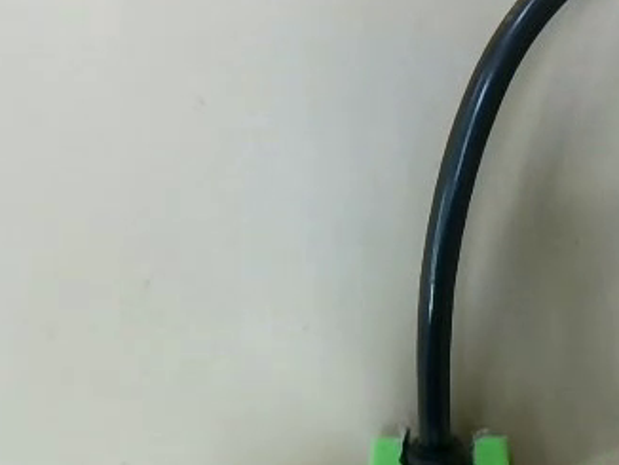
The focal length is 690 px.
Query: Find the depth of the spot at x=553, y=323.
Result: 14.3 centimeters.
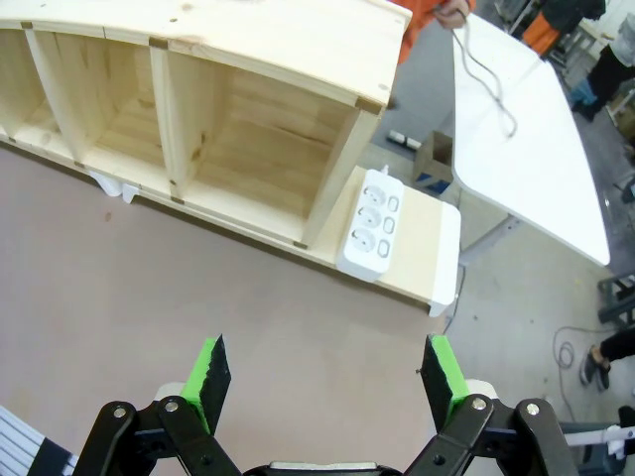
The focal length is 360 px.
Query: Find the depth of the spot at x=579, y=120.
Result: 315.4 centimeters.
